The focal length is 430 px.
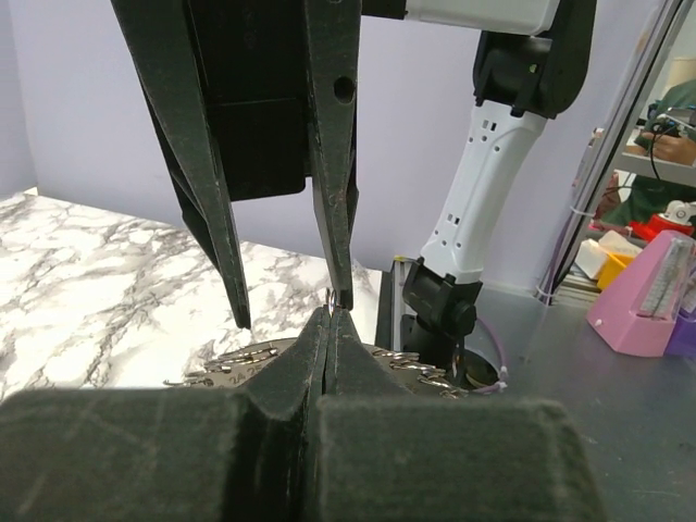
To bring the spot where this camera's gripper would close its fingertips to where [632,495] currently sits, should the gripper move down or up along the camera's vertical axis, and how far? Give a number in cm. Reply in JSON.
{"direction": "down", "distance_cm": 22.6}

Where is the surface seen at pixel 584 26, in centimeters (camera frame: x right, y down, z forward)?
(20.2, -20.7, 36.4)

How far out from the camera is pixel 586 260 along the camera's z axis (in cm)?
97.3

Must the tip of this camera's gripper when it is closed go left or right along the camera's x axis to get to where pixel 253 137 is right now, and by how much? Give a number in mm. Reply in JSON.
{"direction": "left", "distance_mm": 36}

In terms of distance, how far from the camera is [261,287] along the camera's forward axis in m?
0.677

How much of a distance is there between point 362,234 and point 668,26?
1.869ft

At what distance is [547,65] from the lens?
1.229ft

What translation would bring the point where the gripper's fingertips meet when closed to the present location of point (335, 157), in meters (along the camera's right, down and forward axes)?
(0.001, -0.059, 0.007)

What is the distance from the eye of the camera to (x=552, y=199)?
2.495ft

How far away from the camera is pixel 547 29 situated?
36.2cm

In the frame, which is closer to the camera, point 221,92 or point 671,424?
point 221,92

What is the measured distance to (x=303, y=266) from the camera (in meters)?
0.763

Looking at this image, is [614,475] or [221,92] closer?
[221,92]

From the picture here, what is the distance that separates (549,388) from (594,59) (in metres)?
0.512

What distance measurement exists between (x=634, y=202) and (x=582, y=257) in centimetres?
52.8

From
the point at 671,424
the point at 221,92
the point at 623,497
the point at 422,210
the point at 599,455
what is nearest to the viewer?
the point at 221,92

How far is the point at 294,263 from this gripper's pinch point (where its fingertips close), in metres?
0.623

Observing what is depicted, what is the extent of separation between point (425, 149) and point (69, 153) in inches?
26.96

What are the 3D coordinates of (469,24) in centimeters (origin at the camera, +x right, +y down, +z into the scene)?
(9.0, -18.4, 32.1)

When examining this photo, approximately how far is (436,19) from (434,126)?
44.6 centimetres

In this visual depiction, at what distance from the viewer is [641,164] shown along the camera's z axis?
0.703 metres

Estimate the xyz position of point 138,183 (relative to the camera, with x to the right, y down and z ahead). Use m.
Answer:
(-0.416, -0.163, 0.830)

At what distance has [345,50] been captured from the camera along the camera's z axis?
15.2 centimetres

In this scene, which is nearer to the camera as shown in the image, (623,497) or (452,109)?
(623,497)

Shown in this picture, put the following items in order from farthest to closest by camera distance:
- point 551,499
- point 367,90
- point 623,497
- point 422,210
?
point 422,210 → point 367,90 → point 623,497 → point 551,499

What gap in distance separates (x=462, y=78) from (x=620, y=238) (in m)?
0.521

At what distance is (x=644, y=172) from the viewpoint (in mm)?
708
